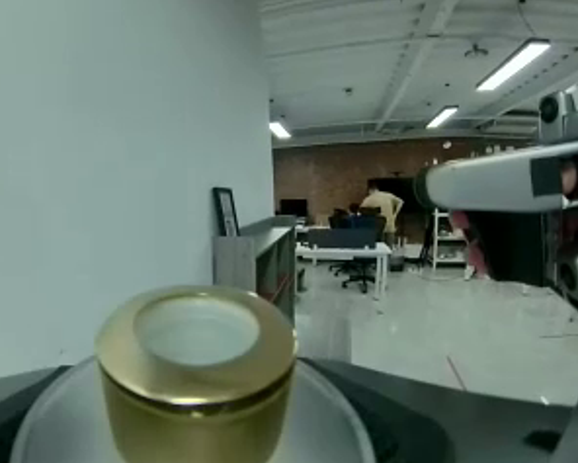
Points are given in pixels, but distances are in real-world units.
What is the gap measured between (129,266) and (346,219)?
4595mm

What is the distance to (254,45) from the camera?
148.1 centimetres

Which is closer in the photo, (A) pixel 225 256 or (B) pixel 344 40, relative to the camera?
(A) pixel 225 256

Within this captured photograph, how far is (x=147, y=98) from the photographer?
0.530m

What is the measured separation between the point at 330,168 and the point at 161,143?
5091mm

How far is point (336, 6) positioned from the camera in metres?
2.085

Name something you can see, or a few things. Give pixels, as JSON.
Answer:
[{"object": "gold lid", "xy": [192, 383]}]

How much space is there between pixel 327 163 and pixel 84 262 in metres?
5.351

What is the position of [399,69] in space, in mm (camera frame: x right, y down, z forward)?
(1355, -1821, 3291)

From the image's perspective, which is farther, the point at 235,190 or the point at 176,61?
the point at 235,190

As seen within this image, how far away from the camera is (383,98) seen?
431.8cm

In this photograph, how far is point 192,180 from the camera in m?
0.738

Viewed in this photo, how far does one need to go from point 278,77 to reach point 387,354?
315.7 centimetres

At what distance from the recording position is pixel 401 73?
3.281 meters

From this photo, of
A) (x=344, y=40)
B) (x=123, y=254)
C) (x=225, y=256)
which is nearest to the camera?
(x=123, y=254)

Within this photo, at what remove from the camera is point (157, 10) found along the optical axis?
0.556m

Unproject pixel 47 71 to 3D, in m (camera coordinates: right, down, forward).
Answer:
(-0.314, -0.231, 0.284)

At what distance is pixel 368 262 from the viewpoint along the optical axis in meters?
4.700
